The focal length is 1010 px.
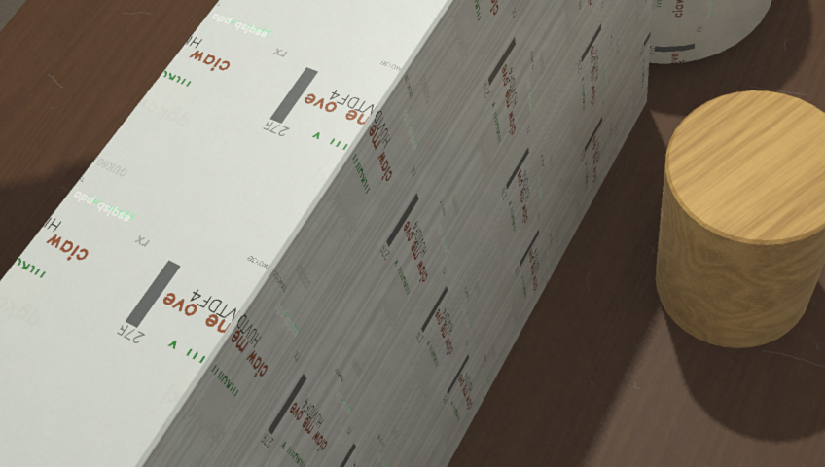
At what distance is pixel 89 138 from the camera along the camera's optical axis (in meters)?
0.458

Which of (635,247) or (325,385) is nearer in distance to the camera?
(325,385)

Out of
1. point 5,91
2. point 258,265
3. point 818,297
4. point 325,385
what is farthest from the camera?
point 5,91

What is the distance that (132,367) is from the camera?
187 mm

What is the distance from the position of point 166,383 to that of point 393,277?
7.7 centimetres

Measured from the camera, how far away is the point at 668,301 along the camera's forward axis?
14.23 inches

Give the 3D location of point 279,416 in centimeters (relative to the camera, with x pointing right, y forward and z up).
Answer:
(-2.9, 22.0, -4.0)

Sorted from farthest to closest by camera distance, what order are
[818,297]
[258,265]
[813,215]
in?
[818,297] > [813,215] > [258,265]

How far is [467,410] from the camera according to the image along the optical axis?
353mm

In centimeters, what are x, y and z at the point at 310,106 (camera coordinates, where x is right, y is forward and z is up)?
(-2.1, 21.0, 2.6)

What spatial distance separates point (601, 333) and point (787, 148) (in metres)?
0.101

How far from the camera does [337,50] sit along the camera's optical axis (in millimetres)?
216

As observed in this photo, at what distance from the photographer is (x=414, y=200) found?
241mm

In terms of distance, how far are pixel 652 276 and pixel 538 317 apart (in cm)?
4.5

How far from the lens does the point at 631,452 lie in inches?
13.74

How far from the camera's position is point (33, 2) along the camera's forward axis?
50.7 cm

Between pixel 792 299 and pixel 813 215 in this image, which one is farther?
pixel 792 299

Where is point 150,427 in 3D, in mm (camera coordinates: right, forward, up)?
(-47, 181, -35)

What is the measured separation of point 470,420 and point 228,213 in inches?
7.28

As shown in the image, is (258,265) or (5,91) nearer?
(258,265)

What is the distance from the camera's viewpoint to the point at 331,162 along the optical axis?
0.202 m

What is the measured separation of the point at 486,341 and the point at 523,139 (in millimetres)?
79

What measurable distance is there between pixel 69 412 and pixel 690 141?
20.4 cm
